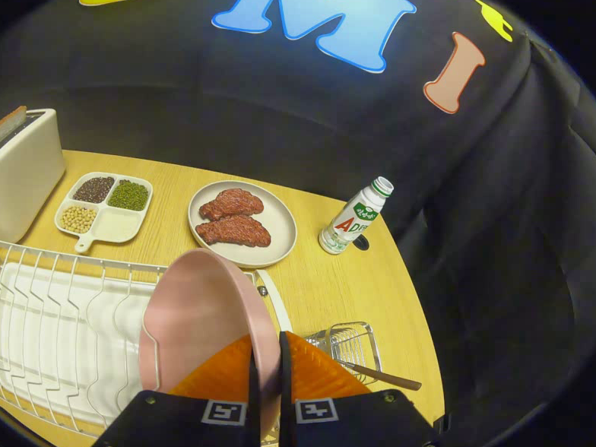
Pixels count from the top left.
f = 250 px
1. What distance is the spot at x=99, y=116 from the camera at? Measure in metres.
I'd say 0.344 m.
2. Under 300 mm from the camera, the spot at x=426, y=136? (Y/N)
N
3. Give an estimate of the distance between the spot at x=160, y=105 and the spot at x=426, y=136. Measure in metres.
It's about 0.621 m.
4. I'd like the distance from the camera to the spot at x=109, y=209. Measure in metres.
Maybe 0.317 m.
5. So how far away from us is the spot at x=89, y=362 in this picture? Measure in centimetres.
Around 16.9 cm.
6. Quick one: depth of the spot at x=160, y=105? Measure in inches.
Depth: 14.9 in.
